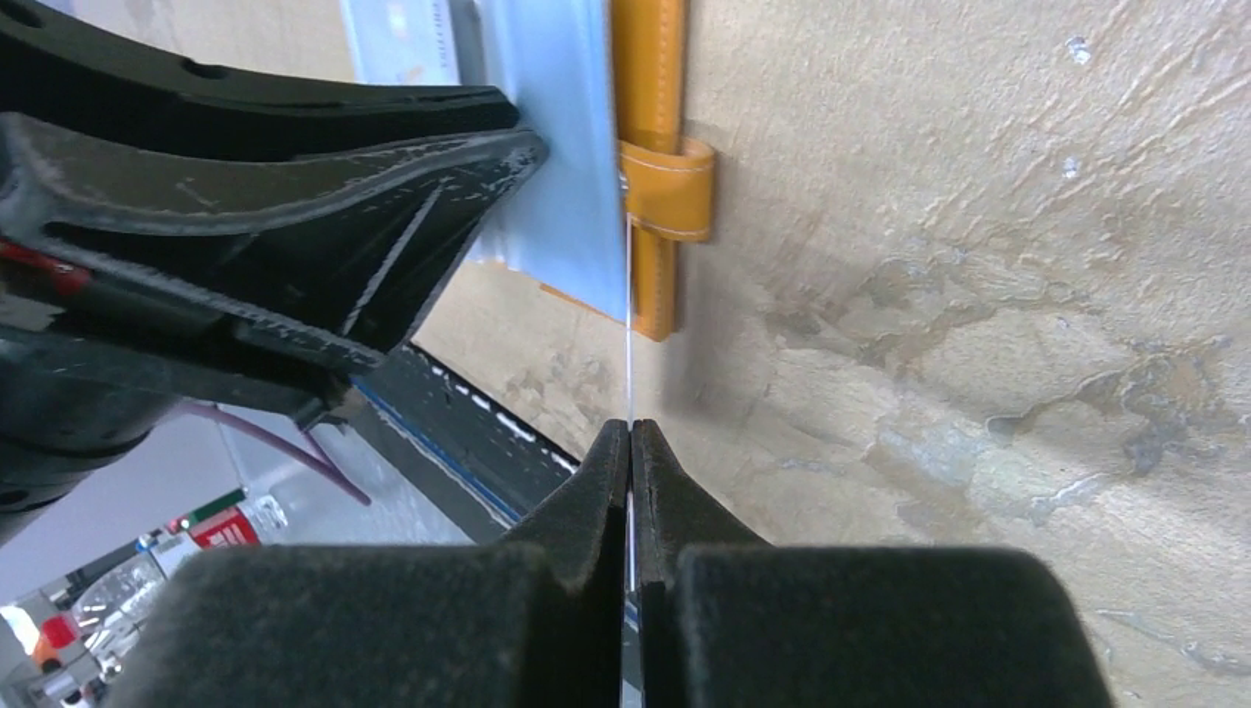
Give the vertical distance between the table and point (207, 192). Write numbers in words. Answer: Four inches.
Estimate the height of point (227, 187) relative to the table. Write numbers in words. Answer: Four inches.
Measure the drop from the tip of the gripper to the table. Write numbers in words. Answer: Two inches.
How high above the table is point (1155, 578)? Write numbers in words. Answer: Zero inches.
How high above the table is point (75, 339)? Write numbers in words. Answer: Five inches.
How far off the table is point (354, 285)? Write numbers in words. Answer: Three inches.
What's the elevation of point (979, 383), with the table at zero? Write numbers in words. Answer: Zero inches.
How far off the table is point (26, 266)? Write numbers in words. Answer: Five inches.
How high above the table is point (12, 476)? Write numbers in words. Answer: Six inches.
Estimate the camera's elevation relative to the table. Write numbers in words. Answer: Five inches.
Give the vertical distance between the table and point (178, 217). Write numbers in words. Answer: Four inches.
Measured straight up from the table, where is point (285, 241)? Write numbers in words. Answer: Three inches.
